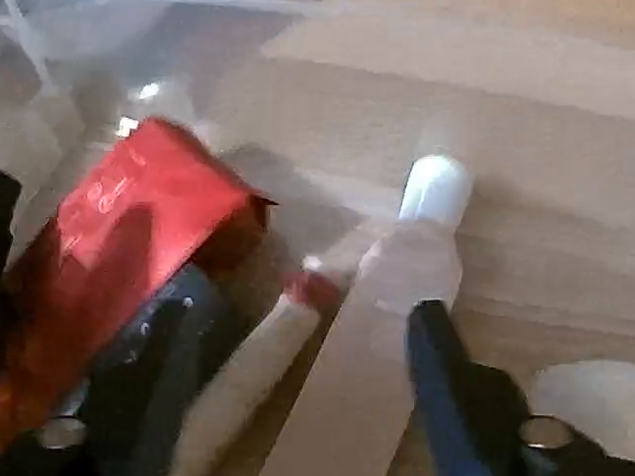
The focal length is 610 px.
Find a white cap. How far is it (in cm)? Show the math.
Location: (436, 193)
Endpoints: (406, 183), (470, 198)
Size in the image = sqrt((470 - 406)^2 + (198 - 183)^2) = 66 px
Actual size ≈ 2.1 cm
Distance from the camera = focal length * actual size / size in the image = 610 * 2.1 / 66 = 19.4 cm
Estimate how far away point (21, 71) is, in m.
0.223
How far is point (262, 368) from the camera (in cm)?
16.2
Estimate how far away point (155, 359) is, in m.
0.098
